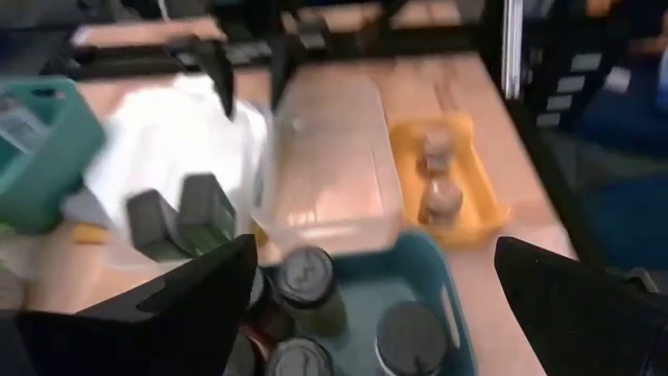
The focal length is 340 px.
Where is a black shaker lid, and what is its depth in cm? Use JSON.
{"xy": [411, 338], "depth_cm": 20.9}
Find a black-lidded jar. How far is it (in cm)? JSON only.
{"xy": [307, 287], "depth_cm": 23.7}
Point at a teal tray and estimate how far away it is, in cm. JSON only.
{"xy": [383, 278], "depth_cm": 33.8}
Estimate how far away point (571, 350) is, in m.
0.075
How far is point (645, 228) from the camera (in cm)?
78.8
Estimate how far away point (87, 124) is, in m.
0.439
